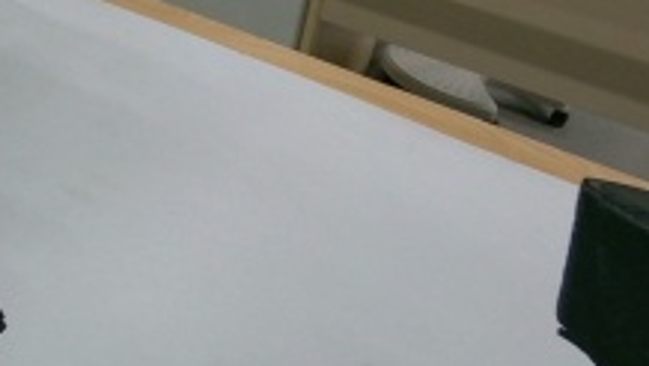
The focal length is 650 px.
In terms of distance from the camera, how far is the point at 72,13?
0.471m

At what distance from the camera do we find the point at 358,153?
0.386m

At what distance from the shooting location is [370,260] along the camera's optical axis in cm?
30.1

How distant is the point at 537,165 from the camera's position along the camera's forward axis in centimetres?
47.4

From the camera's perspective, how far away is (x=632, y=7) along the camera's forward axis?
1313 mm

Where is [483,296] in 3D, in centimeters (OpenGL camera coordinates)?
(6.8, -4.9, -30.0)

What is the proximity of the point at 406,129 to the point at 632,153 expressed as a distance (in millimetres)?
1906

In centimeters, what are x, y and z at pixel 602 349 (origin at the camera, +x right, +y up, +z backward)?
(3.8, -2.3, -9.7)

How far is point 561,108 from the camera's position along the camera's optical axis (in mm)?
2176

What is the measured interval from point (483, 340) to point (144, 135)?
19.7cm

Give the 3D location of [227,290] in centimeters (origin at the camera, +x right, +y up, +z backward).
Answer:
(-4.0, -4.3, -26.0)

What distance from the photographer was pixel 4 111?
0.329 metres

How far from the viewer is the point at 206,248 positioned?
0.912ft

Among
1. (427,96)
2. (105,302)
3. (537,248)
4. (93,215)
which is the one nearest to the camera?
(105,302)

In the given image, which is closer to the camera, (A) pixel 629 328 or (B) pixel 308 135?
(A) pixel 629 328

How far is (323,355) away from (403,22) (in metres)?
1.338

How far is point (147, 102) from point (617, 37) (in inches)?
47.14

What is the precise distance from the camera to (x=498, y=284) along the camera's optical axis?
31.0cm

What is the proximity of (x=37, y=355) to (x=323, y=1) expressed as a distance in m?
1.442

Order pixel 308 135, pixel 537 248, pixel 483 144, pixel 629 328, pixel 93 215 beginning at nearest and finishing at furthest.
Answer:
pixel 629 328
pixel 93 215
pixel 537 248
pixel 308 135
pixel 483 144

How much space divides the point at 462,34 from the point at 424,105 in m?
0.995

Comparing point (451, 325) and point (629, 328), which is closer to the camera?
point (629, 328)

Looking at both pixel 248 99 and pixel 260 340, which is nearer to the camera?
pixel 260 340
